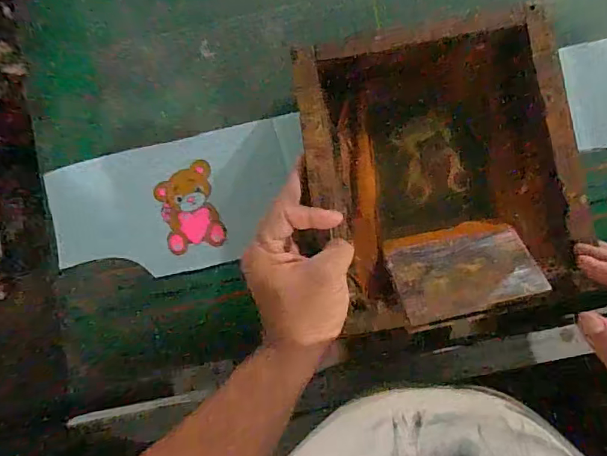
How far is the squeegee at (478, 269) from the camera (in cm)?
40.7
